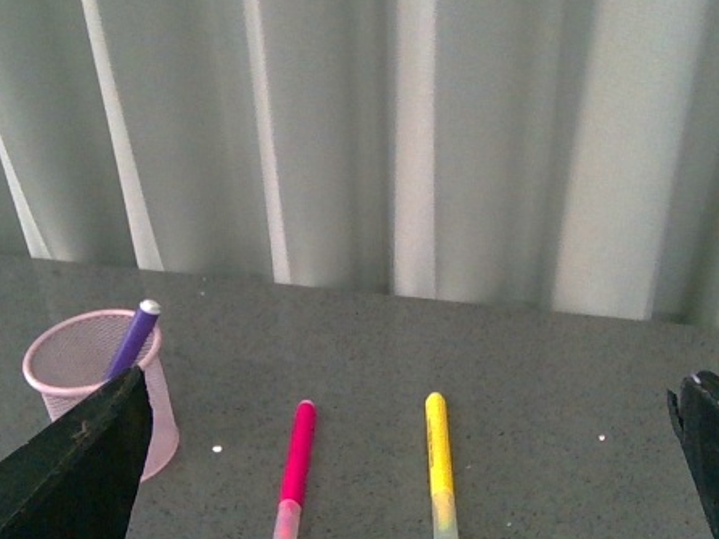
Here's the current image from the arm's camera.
1. Would the spot at (83,8) be more than 940 mm from the camera in this shot?
no
2. Measure how far the spot at (474,144) and the spot at (83,8) are from each other. I need it in mm.
~372 mm
3. Depth estimate for the spot at (702,54), please. I need it in mm.
~497 mm
4. What's the difference between how far the spot at (329,252) is and how far the spot at (474,144) is from the camera? I need it in mm.
~119 mm
5. Depth to the spot at (62,422), please. I need it in mm.
~84 mm
